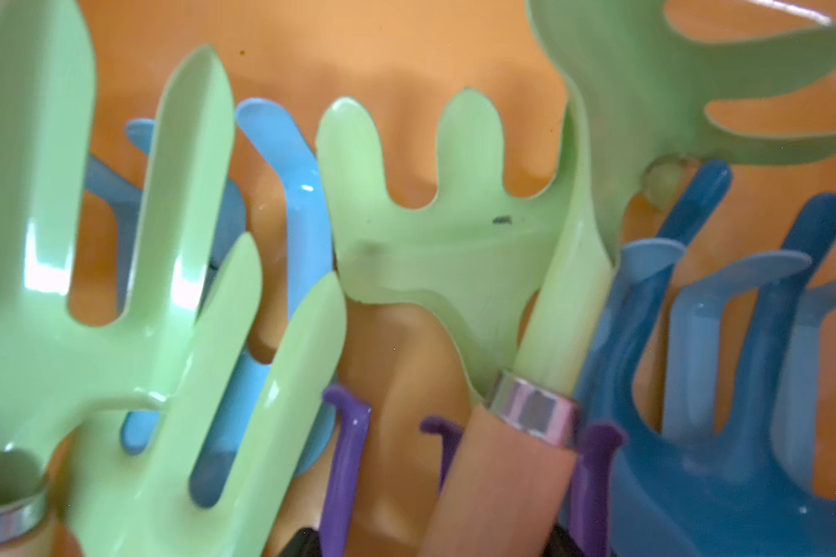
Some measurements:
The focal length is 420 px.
If I add a logo on one half, which half makes it overlap the blue rake at (760, 553), right or left?
right

In which direction, leftward or rightward from the camera, would a sideways sweep of the blue rake at (760, 553) bring it into contact with the metal collar?
leftward

If someone at the camera is told to take the rightmost of the two, which do they pick, the green hand rake at (664, 67) or the metal collar?
the green hand rake

